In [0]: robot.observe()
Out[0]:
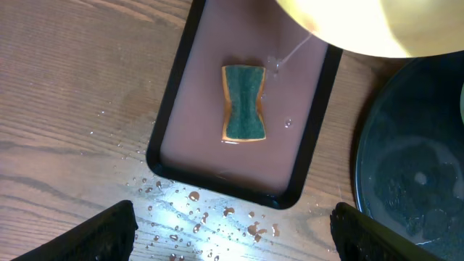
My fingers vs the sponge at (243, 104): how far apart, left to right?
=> right: 1.1 cm
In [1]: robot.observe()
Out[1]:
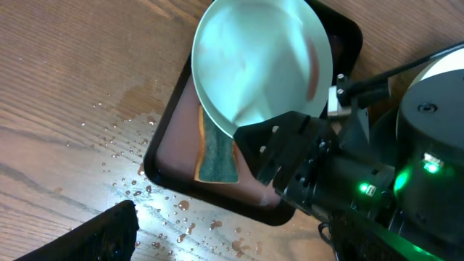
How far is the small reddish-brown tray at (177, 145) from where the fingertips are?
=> approximately 20.9 cm
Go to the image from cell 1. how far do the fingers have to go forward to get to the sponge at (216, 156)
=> approximately 17.2 cm
